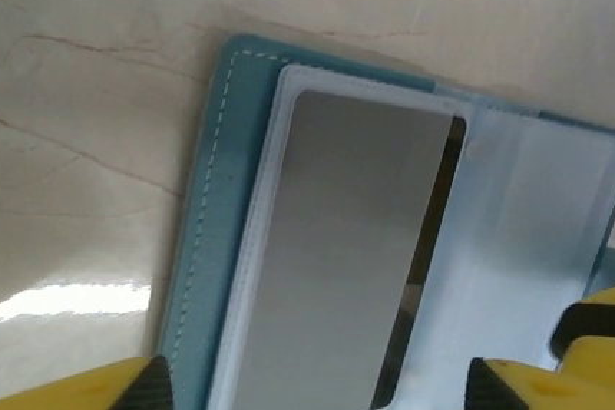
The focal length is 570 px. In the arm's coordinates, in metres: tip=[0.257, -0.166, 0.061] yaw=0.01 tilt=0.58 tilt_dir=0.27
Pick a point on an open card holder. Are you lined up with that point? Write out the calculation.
Open card holder: at (538, 245)
Spot straight below the gripper: (226, 294)
Offset right in the image ≈ 0.103 m
Offset up in the image ≈ -0.013 m (as if seen from straight overhead; perspective puts the point's pixel above the landing spot)
Image right, in the arm's axes = (cos(yaw), sin(yaw)) = (cos(0.01), sin(0.01)) = (1.000, 0.010)
Image up, in the arm's axes = (-sin(yaw), cos(yaw)) = (-0.010, 1.000)
Move = offset right × image right + offset up × image up = 0.103 × (1.000, 0.010) + (-0.013) × (-0.010, 1.000) = (0.103, -0.012) m
Goal = tip + move = (0.257, -0.166) + (0.103, -0.012) = (0.360, -0.178) m
Length of the move = √(0.103² + (-0.012)²) = 0.104 m
Lined up (within 0.02 m)? 0.104 ≥ 0.02, so no
